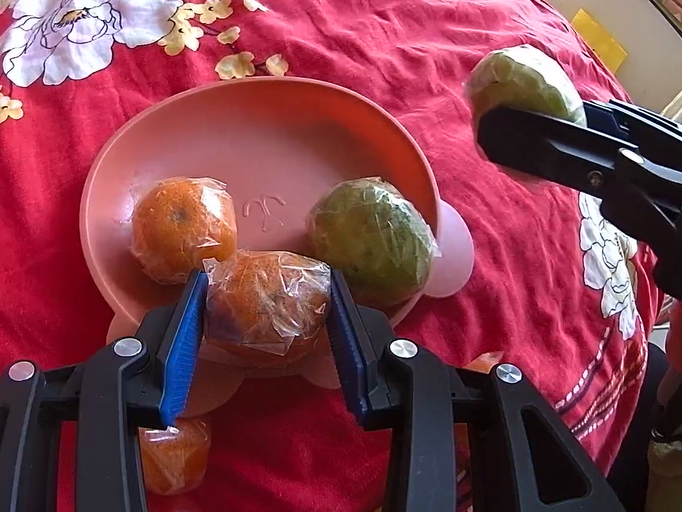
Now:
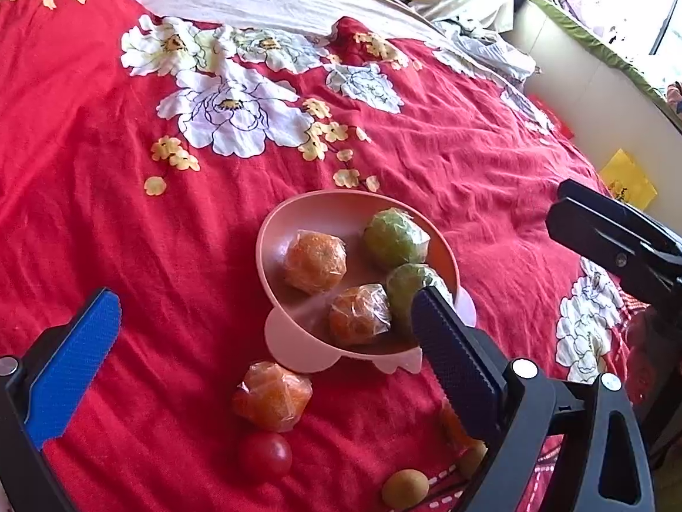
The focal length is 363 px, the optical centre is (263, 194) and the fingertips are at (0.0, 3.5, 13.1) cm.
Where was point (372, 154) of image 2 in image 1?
[269, 26]
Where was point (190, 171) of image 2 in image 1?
[9, 122]
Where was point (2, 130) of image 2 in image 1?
out of view
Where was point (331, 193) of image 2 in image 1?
[202, 91]
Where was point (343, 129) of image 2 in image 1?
[225, 3]
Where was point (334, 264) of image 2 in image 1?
[204, 230]
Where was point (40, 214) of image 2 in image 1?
out of view
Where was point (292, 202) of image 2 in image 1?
[141, 120]
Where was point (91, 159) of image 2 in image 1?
out of view
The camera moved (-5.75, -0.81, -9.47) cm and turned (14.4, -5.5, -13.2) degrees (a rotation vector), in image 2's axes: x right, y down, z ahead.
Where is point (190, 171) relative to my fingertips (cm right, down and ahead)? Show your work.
Match in image 1: (9, 122)
Lens distortion: too large to triangulate
Estimated depth ~ 27.2 cm
Right of the camera = (x - centre x) * depth / focal length = (190 - 263) * 27.2 / 363 = -5.5 cm
Down from the camera = (y - centre y) * depth / focal length = (171 - 194) * 27.2 / 363 = -1.7 cm
From the fingertips = (right, down, depth) - fingertips = (-5.5, -1.7, 27.2) - (0.0, 3.5, 13.1) = (-5.5, -5.2, 14.1) cm
If I closed now, would that point be between the fingertips? no
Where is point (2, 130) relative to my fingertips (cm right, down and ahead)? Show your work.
Match in image 1: out of view, so can't triangulate
Estimated depth ~ 22.4 cm
Right of the camera ~ -20.2 cm
Down from the camera ~ -4.9 cm
From the fingertips = (right, down, depth) - fingertips = (-20.2, -4.9, 22.4) - (0.0, 3.5, 13.1) = (-20.2, -8.4, 9.3) cm
If I closed now, would that point be between the fingertips? no
